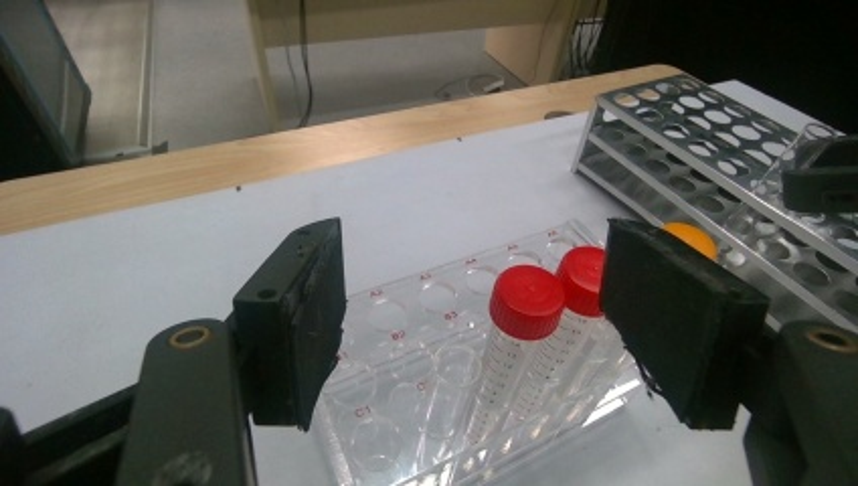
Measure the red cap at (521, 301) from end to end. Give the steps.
True size ≈ 2.0 cm
Opposite edges: (492, 294), (561, 311)
Size in pixels = sqrt((561 - 492)^2 + (311 - 294)^2) = 71 px
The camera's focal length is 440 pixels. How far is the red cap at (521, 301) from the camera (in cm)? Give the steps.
Depth = focal length * true size / size in pixels = 440 * 2.0 / 71 = 12.4 cm
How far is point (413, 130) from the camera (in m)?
0.461
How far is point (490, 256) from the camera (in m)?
0.214
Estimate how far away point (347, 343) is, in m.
0.176
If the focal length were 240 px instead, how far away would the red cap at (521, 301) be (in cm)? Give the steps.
Depth = focal length * true size / size in pixels = 240 * 2.0 / 71 = 6.8 cm
